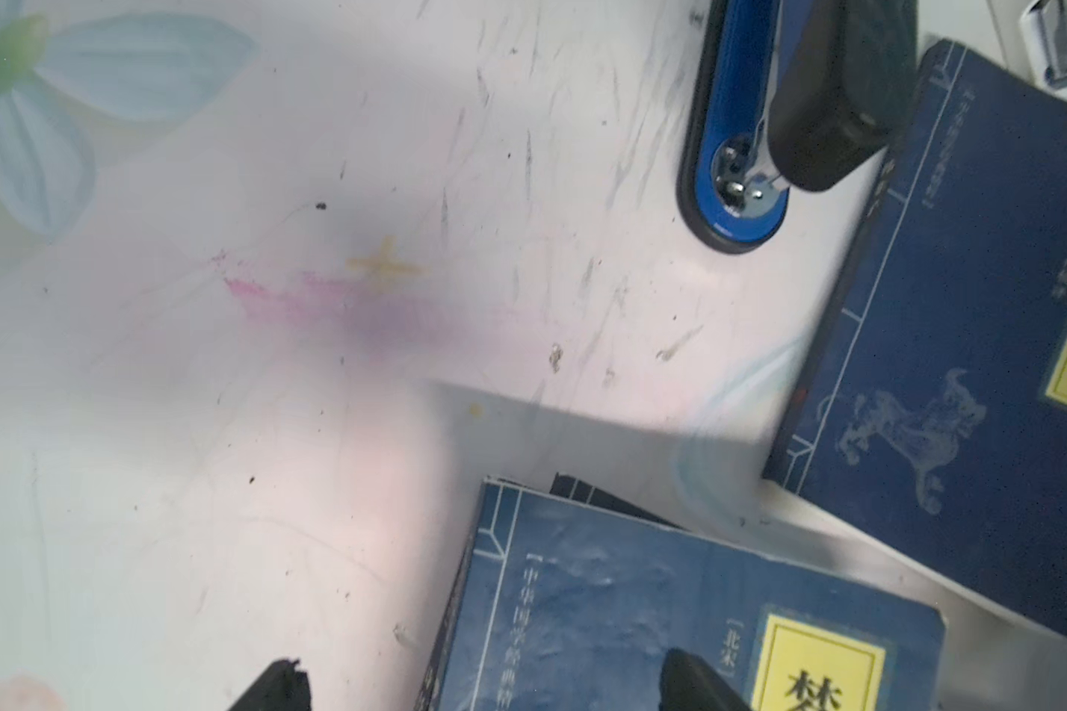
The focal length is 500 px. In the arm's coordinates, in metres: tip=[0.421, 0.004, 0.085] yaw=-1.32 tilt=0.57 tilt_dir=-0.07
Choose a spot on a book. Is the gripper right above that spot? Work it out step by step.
Book: at (1001, 402)
Going straight down, the gripper lands at: (441, 557)
Error right in the image ≈ 0.211 m
Error up in the image ≈ 0.049 m
Image right, in the arm's axes = (cos(yaw), sin(yaw)) = (cos(-1.32), sin(-1.32)) = (0.248, -0.969)
Image up, in the arm's axes = (-sin(yaw), cos(yaw)) = (0.969, 0.248)
Move = error right × image right + error up × image up = 0.211 × (0.248, -0.969) + 0.049 × (0.969, 0.248) = (0.100, -0.192) m
Target = tip + move = (0.421, 0.004) + (0.100, -0.192) = (0.521, -0.188) m
Length of the move = √(0.100² + (-0.192)²) = 0.216 m
Lined up (within 0.02 m)? 0.216 ≥ 0.02, so no
